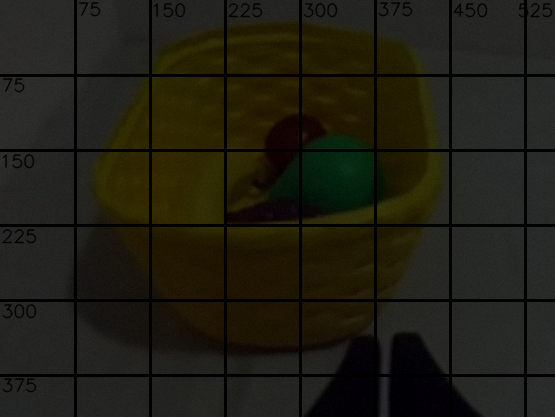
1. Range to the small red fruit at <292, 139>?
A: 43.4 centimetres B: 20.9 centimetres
A
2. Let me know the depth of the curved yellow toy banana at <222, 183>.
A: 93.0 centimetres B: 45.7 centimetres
B
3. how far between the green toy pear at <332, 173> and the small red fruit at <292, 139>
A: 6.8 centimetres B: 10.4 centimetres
A
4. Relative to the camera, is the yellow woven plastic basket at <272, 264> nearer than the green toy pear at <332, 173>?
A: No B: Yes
B
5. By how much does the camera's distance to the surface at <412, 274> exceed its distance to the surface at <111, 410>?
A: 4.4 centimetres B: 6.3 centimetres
B
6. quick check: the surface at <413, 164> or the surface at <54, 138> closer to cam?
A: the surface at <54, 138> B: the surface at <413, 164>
B
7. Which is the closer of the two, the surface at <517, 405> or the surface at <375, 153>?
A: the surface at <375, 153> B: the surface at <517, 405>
B
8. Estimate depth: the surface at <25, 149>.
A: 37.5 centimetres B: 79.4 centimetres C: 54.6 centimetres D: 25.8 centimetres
C
